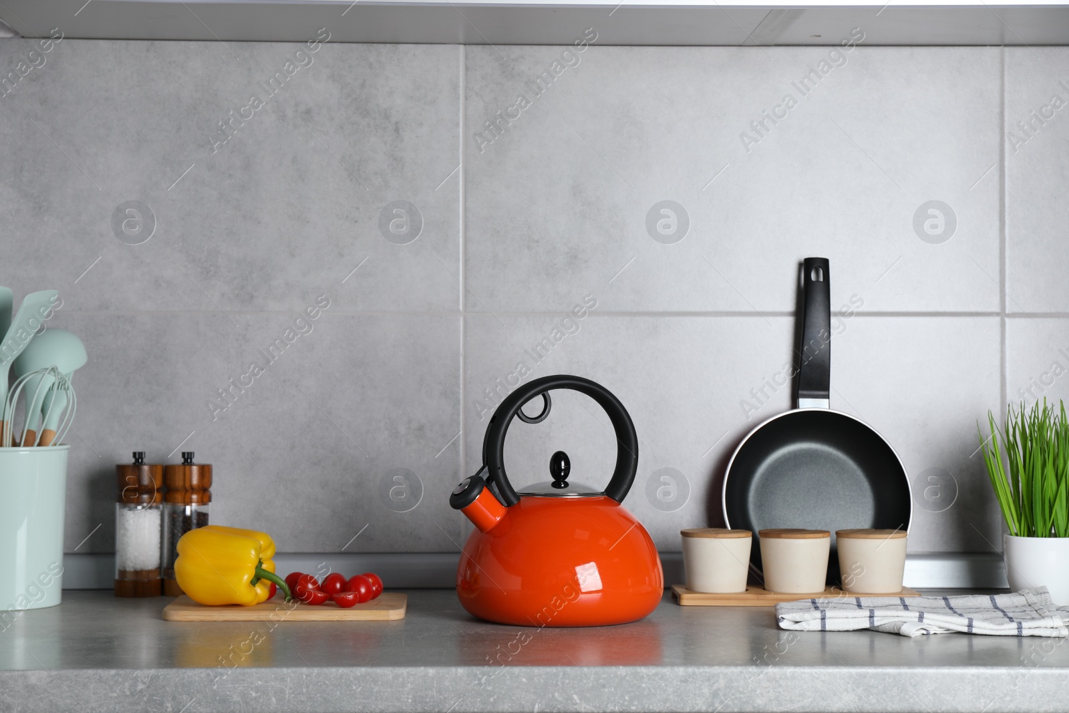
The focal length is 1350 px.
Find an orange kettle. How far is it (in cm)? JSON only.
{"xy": [556, 530], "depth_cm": 132.5}
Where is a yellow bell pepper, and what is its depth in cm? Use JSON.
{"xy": [227, 566], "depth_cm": 139.9}
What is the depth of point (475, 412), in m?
1.607
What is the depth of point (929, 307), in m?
1.631
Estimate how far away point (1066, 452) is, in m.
1.471
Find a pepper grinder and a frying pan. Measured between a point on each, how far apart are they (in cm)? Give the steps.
Pepper grinder: pixel (183, 510), depth: about 152.2 cm
Frying pan: pixel (814, 450), depth: about 161.6 cm
Offset in the image plane: about 73.1 cm
Depth offset = 161.6 - 152.2 = 9.4 cm
Total distance = sqrt(offset in the image plane^2 + depth offset^2) = sqrt(73.1^2 + 9.4^2) = 73.7 cm
